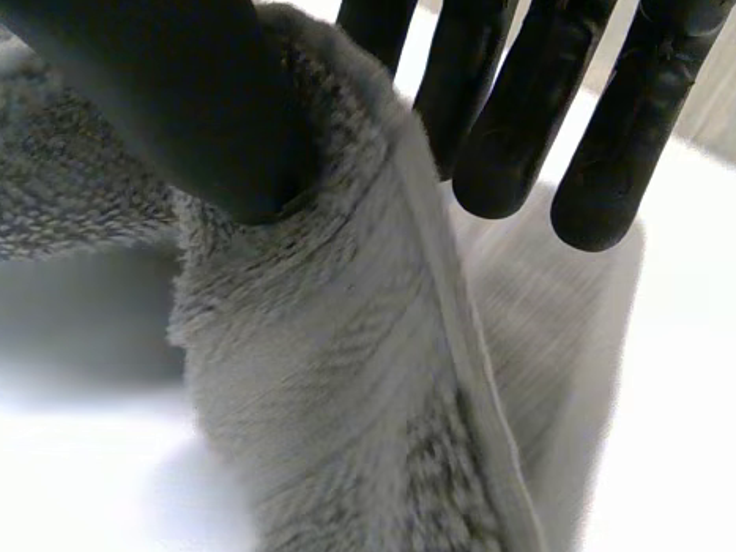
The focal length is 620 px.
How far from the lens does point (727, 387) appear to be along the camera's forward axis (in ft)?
0.830

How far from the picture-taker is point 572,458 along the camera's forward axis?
0.647ft

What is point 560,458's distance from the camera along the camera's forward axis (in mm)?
196

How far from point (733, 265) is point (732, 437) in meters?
0.176

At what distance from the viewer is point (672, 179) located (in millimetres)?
478

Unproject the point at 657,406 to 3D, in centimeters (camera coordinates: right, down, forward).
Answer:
(10.9, 4.9, 23.0)

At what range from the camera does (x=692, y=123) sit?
0.618 m

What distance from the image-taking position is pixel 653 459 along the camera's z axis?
0.676 ft

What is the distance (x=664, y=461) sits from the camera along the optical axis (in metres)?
0.207

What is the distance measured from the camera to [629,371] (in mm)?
242

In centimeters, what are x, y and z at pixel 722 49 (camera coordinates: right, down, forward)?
(35.2, -22.4, 58.1)

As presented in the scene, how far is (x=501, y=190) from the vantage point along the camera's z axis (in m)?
0.120

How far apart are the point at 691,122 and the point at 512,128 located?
603mm

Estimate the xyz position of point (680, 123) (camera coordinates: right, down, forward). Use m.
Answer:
(0.329, -0.160, 0.625)

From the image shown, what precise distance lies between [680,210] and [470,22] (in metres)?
0.355

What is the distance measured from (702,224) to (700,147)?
252 millimetres
